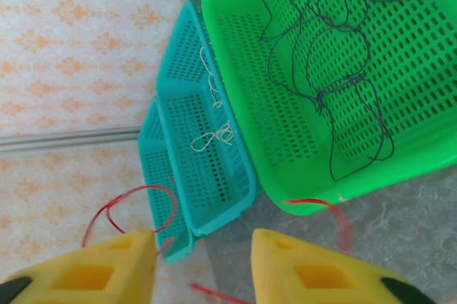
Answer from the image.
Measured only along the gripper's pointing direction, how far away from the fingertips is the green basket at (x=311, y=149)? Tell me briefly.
It's 27.7 cm.
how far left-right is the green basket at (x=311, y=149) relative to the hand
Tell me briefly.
Approximately 13.7 cm to the right.
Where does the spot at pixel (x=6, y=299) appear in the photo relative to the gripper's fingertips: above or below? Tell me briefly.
The spot at pixel (x=6, y=299) appears below the gripper's fingertips in the photo.
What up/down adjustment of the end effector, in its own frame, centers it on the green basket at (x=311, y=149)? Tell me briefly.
It's 13.1 cm down in the gripper's frame.
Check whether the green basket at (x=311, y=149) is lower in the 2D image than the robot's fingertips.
No.
